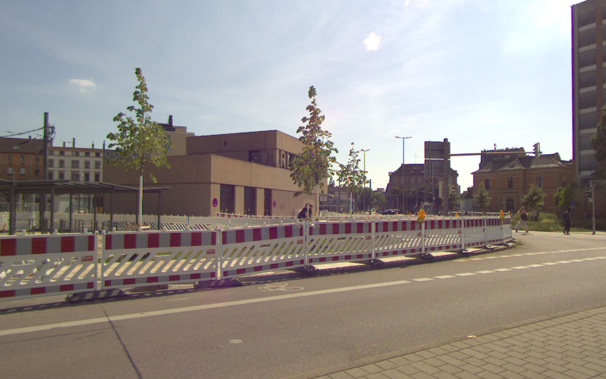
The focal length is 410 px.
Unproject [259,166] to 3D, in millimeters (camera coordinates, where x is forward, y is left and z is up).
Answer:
(30857, 3328, 1689)

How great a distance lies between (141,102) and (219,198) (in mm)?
13744

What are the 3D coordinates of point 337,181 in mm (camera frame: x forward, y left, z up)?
(29517, -2417, 530)

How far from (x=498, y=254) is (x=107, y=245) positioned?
10.9 m

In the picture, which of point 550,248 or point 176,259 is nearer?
point 176,259

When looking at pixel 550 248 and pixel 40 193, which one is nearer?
pixel 550 248

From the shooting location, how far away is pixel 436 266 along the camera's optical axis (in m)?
10.2

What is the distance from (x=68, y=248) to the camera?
21.5 feet

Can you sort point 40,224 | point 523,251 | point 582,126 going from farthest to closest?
point 582,126, point 40,224, point 523,251

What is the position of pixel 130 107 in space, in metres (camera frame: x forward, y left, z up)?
(13.41, 5.72, 2.62)

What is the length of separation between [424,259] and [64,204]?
22684mm

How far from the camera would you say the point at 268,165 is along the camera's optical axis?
32628 mm

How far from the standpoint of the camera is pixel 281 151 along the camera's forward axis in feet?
115

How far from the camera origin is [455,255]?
1230cm

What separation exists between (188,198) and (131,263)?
1576 cm

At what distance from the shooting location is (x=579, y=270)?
368 inches

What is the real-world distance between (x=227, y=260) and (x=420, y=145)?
70.2 feet

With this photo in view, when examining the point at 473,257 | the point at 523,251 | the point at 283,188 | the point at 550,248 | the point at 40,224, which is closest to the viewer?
the point at 473,257

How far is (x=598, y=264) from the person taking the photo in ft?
34.0

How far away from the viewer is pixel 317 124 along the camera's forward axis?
16.2m

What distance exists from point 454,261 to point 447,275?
233 cm

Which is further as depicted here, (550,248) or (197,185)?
(197,185)

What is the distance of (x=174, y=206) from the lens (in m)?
25.9
